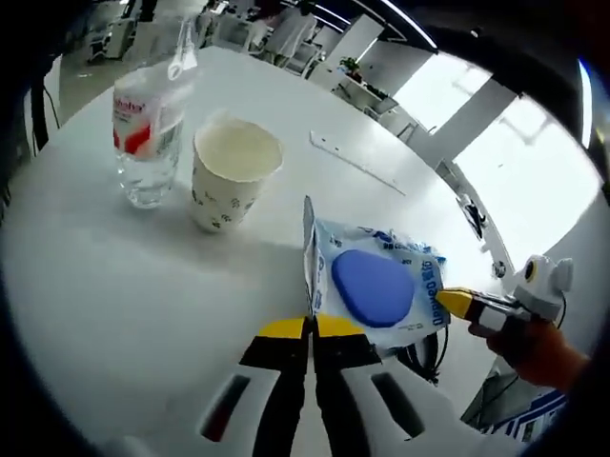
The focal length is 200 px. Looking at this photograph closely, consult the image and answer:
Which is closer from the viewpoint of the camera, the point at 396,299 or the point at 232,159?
the point at 232,159

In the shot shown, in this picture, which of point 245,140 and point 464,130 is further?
point 464,130

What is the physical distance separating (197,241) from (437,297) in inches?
10.20

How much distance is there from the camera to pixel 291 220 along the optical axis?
0.732 ft

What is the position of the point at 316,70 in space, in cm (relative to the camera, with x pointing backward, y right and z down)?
(-220.6, 8.3, -220.0)

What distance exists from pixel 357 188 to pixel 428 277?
0.198 metres

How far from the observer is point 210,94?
283 mm

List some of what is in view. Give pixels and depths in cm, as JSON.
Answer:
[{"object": "wipes pack", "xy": [374, 284], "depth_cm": 18.2}, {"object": "paper cup", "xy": [233, 183], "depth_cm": 10.8}]

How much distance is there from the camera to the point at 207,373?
0.328 ft

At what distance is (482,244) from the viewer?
3.465 ft

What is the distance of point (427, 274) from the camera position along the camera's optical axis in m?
0.214

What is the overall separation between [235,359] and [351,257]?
136mm

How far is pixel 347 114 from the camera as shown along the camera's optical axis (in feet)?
2.129

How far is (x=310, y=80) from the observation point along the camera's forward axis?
7.588 feet

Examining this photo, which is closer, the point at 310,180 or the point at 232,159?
the point at 232,159

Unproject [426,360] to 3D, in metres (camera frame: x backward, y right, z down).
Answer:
(-0.208, 0.168, 0.194)

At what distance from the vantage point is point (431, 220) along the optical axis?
50.2cm

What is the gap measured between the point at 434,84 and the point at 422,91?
1.021 ft
